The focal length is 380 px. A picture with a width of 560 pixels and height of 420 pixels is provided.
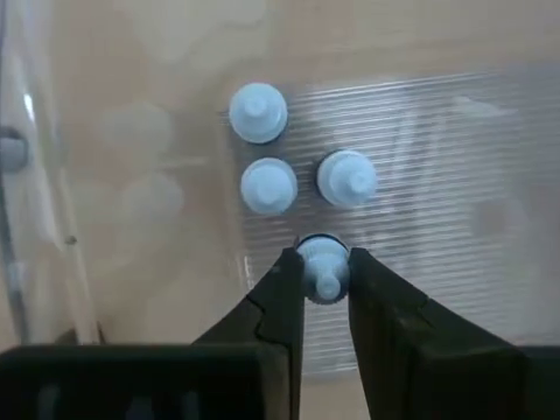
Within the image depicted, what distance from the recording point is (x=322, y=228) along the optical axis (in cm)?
15.0

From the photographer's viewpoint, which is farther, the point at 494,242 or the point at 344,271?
the point at 494,242

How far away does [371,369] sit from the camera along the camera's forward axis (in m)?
0.078

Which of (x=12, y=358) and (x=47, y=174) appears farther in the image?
(x=47, y=174)

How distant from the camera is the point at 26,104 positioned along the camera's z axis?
0.139 metres

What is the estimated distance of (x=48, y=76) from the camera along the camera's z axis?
138 mm

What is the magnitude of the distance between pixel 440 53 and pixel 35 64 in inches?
5.96

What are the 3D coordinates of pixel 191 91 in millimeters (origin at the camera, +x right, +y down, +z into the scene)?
(-33, -44, 141)

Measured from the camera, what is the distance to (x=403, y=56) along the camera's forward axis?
0.464 ft

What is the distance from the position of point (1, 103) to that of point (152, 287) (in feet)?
0.293

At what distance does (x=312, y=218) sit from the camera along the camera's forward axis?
0.149m

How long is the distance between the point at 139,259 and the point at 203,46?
0.086 metres

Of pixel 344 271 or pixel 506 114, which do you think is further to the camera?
pixel 506 114

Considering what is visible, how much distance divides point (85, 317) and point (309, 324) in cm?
9.1

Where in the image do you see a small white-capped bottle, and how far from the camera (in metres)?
[323,267], 0.096 metres

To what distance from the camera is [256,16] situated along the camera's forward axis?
0.138 m

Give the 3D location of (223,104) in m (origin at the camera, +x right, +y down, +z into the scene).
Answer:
(-0.021, -0.040, 0.142)

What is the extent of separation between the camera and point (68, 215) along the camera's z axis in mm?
146
